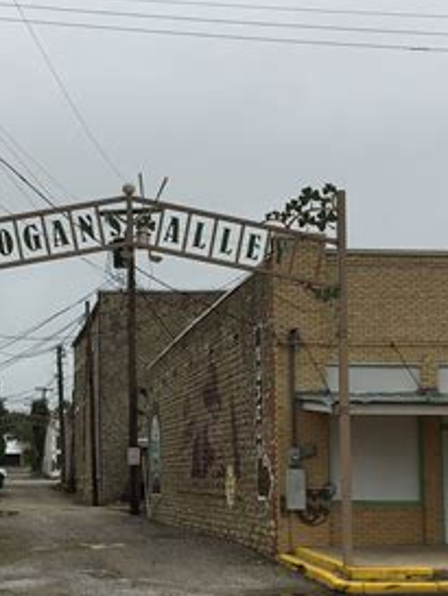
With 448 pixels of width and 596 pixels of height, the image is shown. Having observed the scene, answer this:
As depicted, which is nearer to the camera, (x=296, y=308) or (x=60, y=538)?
(x=296, y=308)

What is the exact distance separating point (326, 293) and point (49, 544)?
8.26 metres

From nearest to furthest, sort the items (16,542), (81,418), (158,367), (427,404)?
1. (427,404)
2. (16,542)
3. (158,367)
4. (81,418)

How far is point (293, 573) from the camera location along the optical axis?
16376mm

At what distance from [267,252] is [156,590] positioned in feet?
18.8

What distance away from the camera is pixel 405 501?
1854cm

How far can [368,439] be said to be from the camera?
18.4 meters

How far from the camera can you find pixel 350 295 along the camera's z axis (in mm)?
18714

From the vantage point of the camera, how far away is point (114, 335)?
41552mm

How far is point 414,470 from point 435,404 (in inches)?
70.1

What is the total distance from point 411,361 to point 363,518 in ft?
9.55

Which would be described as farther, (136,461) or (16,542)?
(136,461)

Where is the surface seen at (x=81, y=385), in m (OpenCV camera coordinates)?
(-6.82, 4.20, 49.59)

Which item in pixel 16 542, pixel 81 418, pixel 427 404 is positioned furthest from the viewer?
pixel 81 418

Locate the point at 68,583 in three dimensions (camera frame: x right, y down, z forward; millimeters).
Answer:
(-2251, 4172, 14739)

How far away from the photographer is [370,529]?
59.9ft

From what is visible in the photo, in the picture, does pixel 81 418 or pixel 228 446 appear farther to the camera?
pixel 81 418

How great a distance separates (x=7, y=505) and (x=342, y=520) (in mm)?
27446

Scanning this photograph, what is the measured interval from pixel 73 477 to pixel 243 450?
36.0 metres

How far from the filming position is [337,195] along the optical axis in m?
16.5

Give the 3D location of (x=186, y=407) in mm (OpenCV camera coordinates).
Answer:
(-910, 2695, 25535)

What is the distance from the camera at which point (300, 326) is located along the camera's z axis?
59.8 feet

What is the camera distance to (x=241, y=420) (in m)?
20.2
